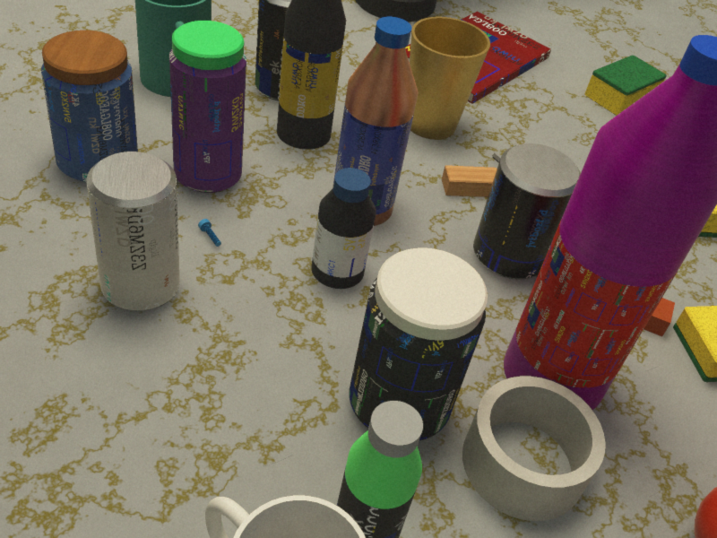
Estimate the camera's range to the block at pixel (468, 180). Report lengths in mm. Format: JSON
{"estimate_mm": 825}
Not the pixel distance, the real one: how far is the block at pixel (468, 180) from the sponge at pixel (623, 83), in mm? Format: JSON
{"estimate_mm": 295}
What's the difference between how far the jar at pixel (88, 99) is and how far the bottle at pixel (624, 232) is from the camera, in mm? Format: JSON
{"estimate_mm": 188}
